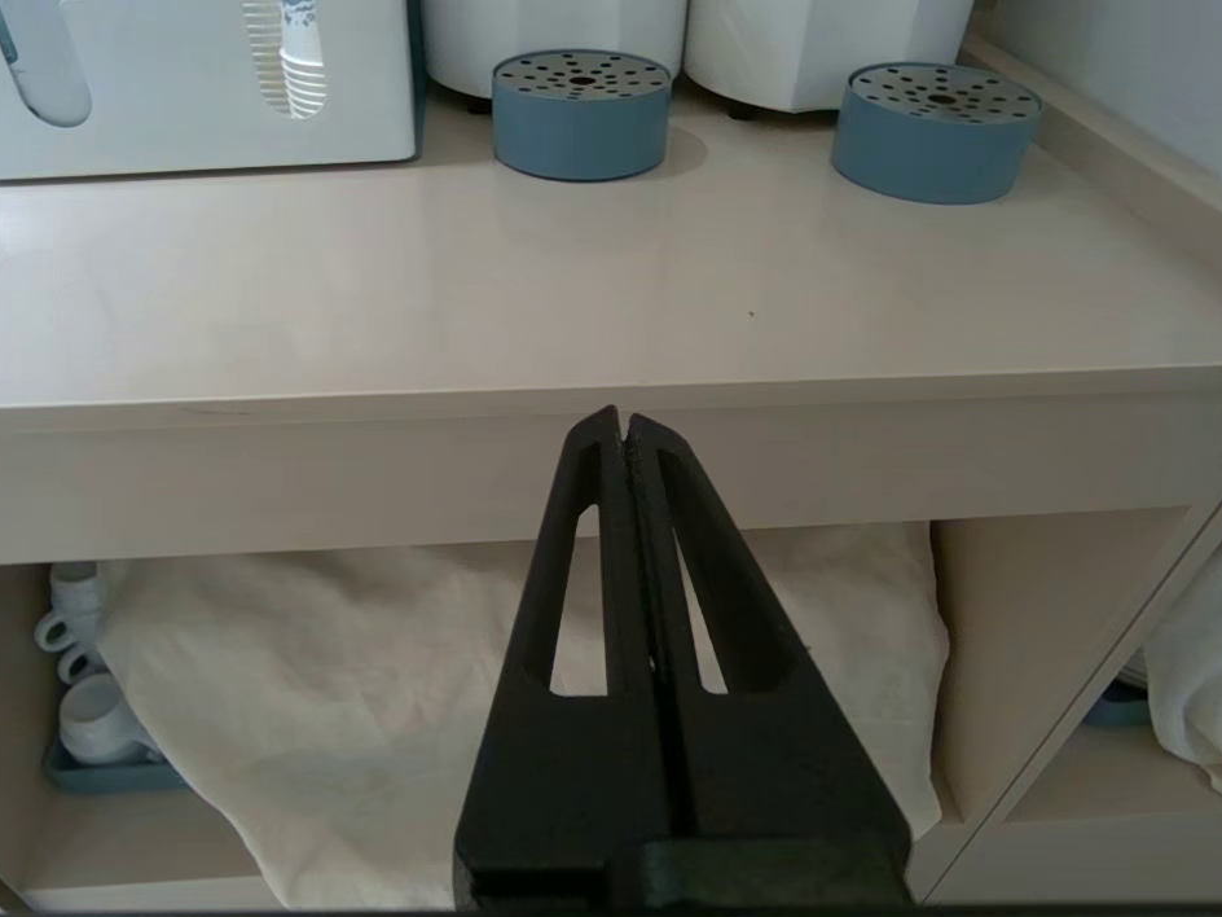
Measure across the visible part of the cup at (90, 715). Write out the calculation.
Physical size: about 7.7 cm
Opposite edges: (72, 687), (121, 763)
Size in pixels = sqrt((121 - 72)^2 + (763 - 687)^2) = 90 px
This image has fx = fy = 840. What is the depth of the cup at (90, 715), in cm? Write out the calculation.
Distance from the camera = focal length * physical size / size in pixels = 840 * 7.7 / 90 = 71.9 cm
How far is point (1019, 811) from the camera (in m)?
0.723
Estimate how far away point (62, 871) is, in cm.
68.6
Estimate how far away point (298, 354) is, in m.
0.382
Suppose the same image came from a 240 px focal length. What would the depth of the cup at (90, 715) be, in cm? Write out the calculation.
Distance from the camera = focal length * physical size / size in pixels = 240 * 7.7 / 90 = 20.5 cm
